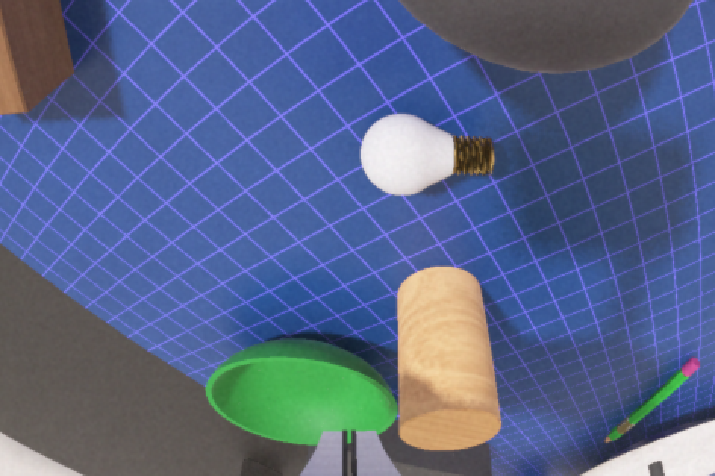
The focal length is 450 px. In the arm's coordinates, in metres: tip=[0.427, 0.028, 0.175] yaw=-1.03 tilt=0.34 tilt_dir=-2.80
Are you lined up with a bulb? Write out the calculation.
Bulb: at (420, 155)
Spot straight below the gripper: (360, 234)
Offset right in the picture ≈ 0.016 m
Offset up in the picture ≈ 0.049 m
Picture right, in the arm's axes = (cos(yaw), sin(yaw)) = (cos(-1.03), sin(-1.03)) = (0.515, -0.857)
Picture up, in the arm's axes = (-sin(yaw), cos(yaw)) = (0.857, 0.515)
Move = offset right × picture right + offset up × picture up = 0.016 × (0.515, -0.857) + 0.049 × (0.857, 0.515) = (0.050, 0.012) m
New position = tip + move = (0.427, 0.028) + (0.050, 0.012) = (0.477, 0.040) m
Distance to move = √(0.050² + 0.012²) = 0.051 m
Lined up (within 0.02 m)? 0.051 ≥ 0.02, so no
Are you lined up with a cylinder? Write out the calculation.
Cylinder: at (444, 363)
Spot straight below the gripper: (360, 234)
Offset right in the picture ≈ 0.030 m
Offset up in the picture ≈ -0.014 m
Picture right, in the arm's axes = (cos(yaw), sin(yaw)) = (cos(-1.03), sin(-1.03)) = (0.515, -0.857)
Picture up, in the arm's axes = (-sin(yaw), cos(yaw)) = (0.857, 0.515)
Move = offset right × picture right + offset up × picture up = 0.030 × (0.515, -0.857) + (-0.014) × (0.857, 0.515) = (0.003, -0.033) m
New position = tip + move = (0.427, 0.028) + (0.003, -0.033) = (0.430, -0.005) m
Distance to move = √(0.003² + (-0.033)²) = 0.033 m
Lined up (within 0.02 m)? 0.033 ≥ 0.02, so no
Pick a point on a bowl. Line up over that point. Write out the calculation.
Bowl: at (300, 391)
Spot straight below the gripper: (360, 234)
Offset right in the picture ≈ -0.033 m
Offset up in the picture ≈ -0.115 m
Picture right, in the arm's axes = (cos(yaw), sin(yaw)) = (cos(-1.03), sin(-1.03)) = (0.515, -0.857)
Picture up, in the arm's axes = (-sin(yaw), cos(yaw)) = (0.857, 0.515)
Move = offset right × picture right + offset up × picture up = -0.033 × (0.515, -0.857) + (-0.115) × (0.857, 0.515) = (-0.116, -0.031) m
New position = tip + move = (0.427, 0.028) + (-0.116, -0.031) = (0.311, -0.003) m
Distance to move = √((-0.116)² + (-0.031)²) = 0.120 m
Already lined up (within 0.02 m)? 0.120 ≥ 0.02, so no
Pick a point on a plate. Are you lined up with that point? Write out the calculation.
Plate: at (676, 457)
Spot straight below the gripper: (360, 234)
Offset right in the picture ≈ 0.324 m
Offset up in the picture ≈ -0.268 m
Picture right, in the arm's axes = (cos(yaw), sin(yaw)) = (cos(-1.03), sin(-1.03)) = (0.515, -0.857)
Picture up, in the arm's axes = (-sin(yaw), cos(yaw)) = (0.857, 0.515)
Move = offset right × picture right + offset up × picture up = 0.324 × (0.515, -0.857) + (-0.268) × (0.857, 0.515) = (-0.063, -0.416) m
New position = tip + move = (0.427, 0.028) + (-0.063, -0.416) = (0.364, -0.388) m
Distance to move = √((-0.063)² + (-0.416)²) = 0.421 m
Lined up (within 0.02 m)? 0.421 ≥ 0.02, so no
